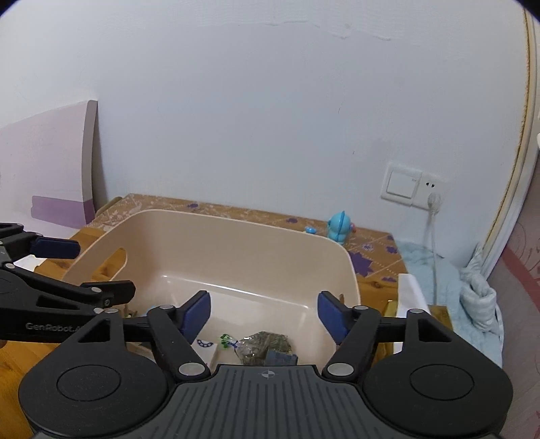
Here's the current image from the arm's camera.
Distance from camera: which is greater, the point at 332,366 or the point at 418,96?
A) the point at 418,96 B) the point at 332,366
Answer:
A
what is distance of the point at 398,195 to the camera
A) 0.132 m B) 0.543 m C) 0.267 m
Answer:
B
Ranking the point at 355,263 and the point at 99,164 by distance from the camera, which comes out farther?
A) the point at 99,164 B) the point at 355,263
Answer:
A
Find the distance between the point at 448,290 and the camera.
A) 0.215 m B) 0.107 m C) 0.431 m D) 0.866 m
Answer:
C
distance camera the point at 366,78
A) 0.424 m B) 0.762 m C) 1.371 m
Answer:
A
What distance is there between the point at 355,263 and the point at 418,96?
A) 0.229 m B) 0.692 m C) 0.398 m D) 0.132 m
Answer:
C
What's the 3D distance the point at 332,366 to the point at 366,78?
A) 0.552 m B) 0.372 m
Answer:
A
